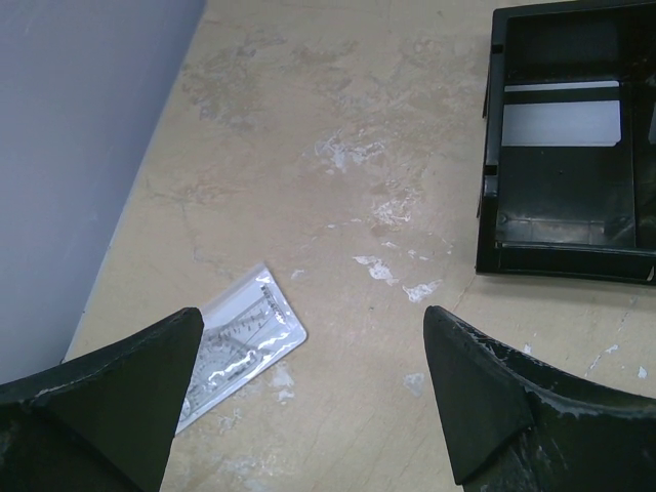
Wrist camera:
**Question:** Which one is less deep in the scene, the surface at x=588, y=262 or the surface at x=166, y=384? Tell me briefly.
**Answer:** Closer: the surface at x=166, y=384

**Question:** Judging from the image, how far is the surface at x=234, y=440 from the surface at x=286, y=224? Tell me briefly.
**Answer:** approx 19.0 cm

**Question:** What's the camera's distance to the surface at x=234, y=440? Tell me briefly.
**Answer:** Depth: 33.2 cm.

**Question:** Please give distance of the surface at x=19, y=288 from the surface at x=588, y=262. Tell me briefly.
**Answer:** It's about 48.2 cm.

**Question:** How far off is the surface at x=392, y=66 from the surface at x=37, y=140? Tell me briefly.
**Answer:** Just about 33.8 cm.

**Question:** the depth at the surface at x=392, y=66? Tell me briefly.
**Answer:** 37.9 cm.

